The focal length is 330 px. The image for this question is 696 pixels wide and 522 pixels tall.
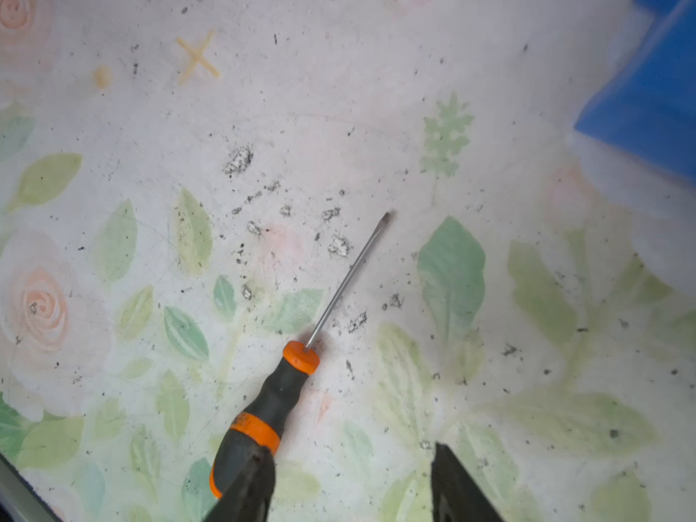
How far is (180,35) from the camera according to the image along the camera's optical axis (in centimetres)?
18.4

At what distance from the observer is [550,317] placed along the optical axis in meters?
0.141

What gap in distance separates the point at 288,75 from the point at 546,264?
149mm

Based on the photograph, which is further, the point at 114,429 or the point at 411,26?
the point at 114,429

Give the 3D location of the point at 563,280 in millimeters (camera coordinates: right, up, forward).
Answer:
(93, -8, 140)

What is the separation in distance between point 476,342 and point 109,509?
9.27 inches

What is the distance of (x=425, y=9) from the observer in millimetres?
154

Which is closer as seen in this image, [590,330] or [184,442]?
[590,330]

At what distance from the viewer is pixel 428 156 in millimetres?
153

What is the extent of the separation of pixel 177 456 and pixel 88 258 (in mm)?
122

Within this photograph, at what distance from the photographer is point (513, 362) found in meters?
0.144

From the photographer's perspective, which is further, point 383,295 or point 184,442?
point 184,442

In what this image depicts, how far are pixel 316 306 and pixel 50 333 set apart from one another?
0.176 m

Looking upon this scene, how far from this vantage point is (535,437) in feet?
0.464

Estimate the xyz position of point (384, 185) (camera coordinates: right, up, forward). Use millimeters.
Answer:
(18, 33, 158)

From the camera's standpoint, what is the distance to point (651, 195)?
0.435 feet

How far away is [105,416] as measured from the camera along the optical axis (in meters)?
0.195

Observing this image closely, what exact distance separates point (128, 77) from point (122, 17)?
0.105 ft

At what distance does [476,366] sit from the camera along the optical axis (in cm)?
14.8

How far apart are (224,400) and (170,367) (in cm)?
3.7

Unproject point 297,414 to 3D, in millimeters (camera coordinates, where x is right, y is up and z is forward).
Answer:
(-26, -75, 167)
